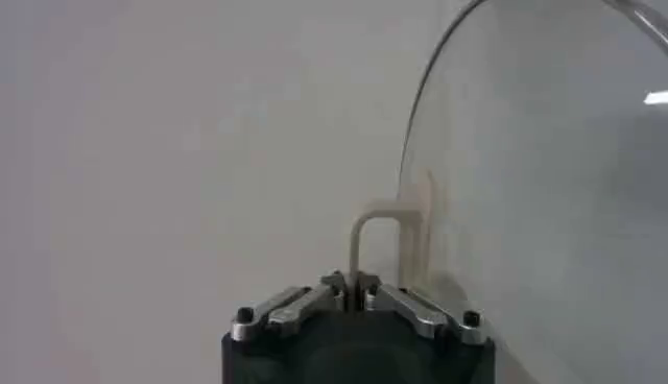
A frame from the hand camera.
Depth estimate for the spot at pixel <27, 80>, please. No need to be exact.
Looks like 56 cm.
